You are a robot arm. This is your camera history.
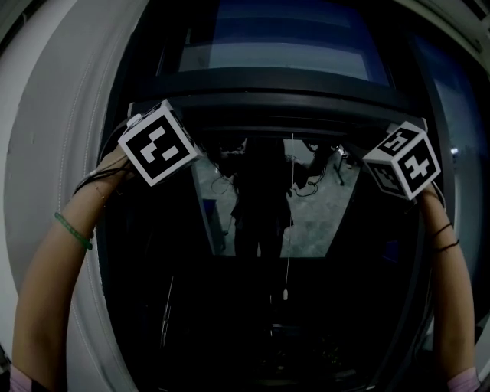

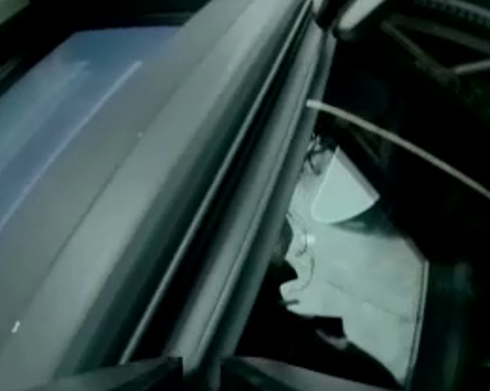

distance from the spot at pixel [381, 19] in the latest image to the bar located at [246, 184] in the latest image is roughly 8 inches
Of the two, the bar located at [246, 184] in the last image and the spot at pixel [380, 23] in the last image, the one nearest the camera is the bar located at [246, 184] in the last image.
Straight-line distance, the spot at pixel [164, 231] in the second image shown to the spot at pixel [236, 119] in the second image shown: 3 inches.
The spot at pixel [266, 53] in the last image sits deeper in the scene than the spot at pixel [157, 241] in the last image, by 2 inches.
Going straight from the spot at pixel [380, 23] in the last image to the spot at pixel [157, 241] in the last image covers 10 inches.
